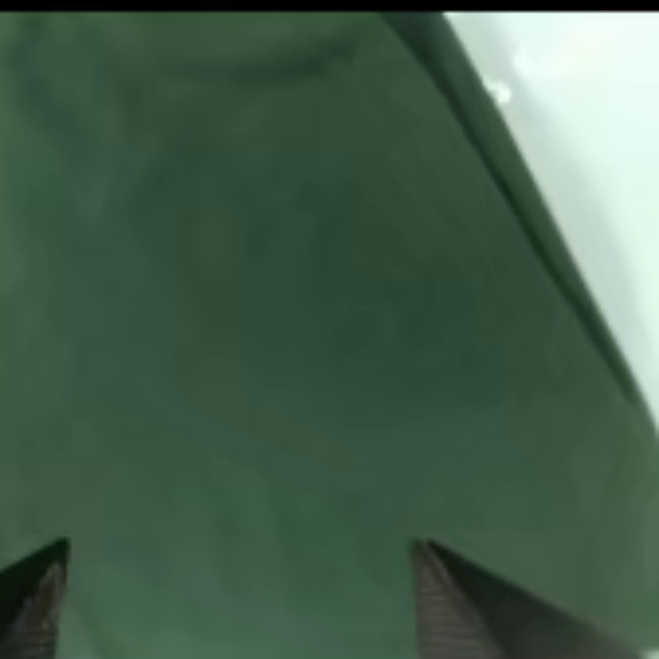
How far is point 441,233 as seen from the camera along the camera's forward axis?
237 mm

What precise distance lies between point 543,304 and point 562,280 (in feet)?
0.043

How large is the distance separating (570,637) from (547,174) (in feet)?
0.360

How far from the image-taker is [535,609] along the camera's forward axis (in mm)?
157

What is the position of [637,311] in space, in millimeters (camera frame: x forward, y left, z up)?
(210, -68, 4)

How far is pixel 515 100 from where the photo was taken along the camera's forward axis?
21.4 centimetres

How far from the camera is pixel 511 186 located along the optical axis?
0.722 feet

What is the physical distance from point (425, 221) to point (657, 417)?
73mm

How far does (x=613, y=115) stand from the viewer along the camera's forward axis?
205 millimetres

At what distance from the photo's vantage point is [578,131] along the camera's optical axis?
8.22 inches

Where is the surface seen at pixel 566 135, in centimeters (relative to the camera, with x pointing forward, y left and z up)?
(21.0, -5.2, 4.3)

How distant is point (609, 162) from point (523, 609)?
0.102 meters

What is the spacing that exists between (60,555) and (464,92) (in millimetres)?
141

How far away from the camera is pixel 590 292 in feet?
0.708

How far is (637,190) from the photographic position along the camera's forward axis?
0.204m

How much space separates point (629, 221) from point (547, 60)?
0.040 meters

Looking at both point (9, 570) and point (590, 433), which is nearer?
point (9, 570)

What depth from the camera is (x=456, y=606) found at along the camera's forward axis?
0.168m

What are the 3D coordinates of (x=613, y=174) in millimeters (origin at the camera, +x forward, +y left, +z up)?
(206, -61, 33)
